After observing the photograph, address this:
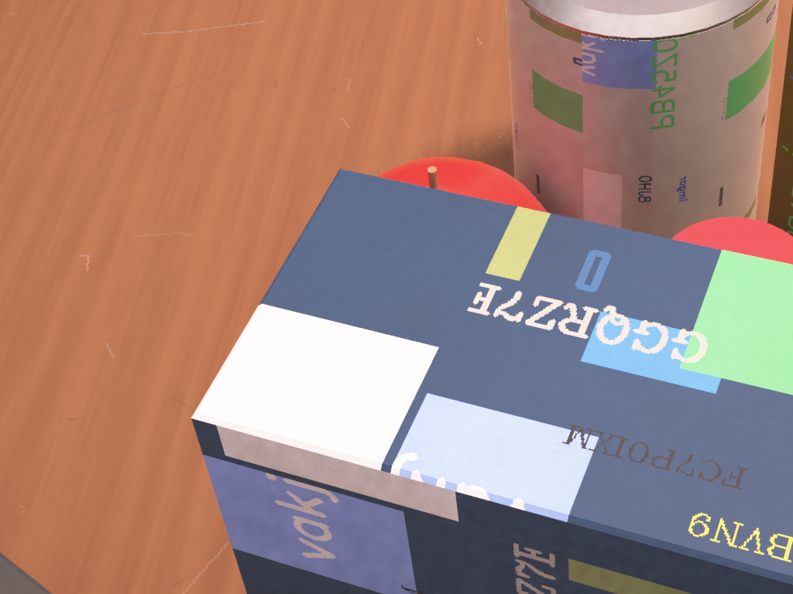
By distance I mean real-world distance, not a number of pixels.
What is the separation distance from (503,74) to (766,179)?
0.10m

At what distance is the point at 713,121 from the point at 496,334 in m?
0.19

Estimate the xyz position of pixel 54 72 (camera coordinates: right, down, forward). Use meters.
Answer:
(-0.127, -0.083, 0.575)

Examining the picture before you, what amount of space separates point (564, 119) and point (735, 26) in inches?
2.06

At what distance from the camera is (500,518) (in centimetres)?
23.3

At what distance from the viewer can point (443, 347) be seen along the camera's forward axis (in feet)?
0.82

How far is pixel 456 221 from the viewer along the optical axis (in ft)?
0.88

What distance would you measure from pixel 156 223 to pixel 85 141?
2.07 inches

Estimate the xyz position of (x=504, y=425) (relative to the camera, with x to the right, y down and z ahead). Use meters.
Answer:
(0.017, 0.020, 0.238)

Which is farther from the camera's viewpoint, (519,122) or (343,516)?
(519,122)

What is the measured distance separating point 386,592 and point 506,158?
0.28 m

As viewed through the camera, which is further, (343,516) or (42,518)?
(42,518)

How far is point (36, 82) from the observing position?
57.2cm

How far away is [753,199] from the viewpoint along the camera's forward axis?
0.46 metres

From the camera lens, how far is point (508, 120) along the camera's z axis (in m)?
0.53

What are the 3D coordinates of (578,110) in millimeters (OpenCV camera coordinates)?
(49, -50, 416)

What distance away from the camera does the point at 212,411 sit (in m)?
0.25

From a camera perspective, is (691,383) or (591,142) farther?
(591,142)

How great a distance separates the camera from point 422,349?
0.25 metres

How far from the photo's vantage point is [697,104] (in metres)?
0.41

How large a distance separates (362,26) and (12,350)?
0.602ft
